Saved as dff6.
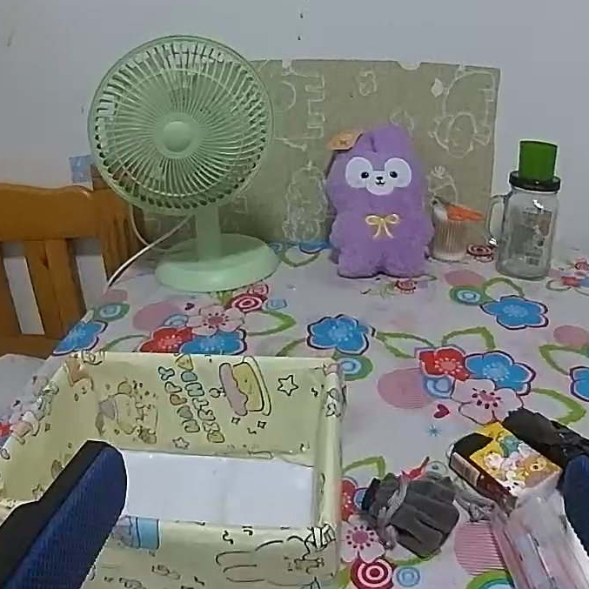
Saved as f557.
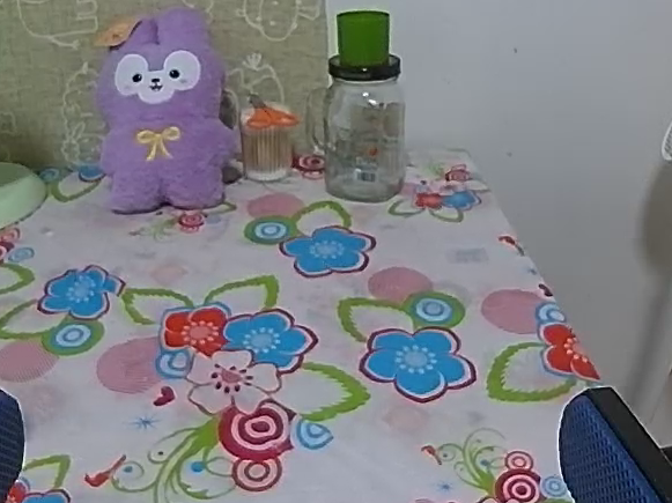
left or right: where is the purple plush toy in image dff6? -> right
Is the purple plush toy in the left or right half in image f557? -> left
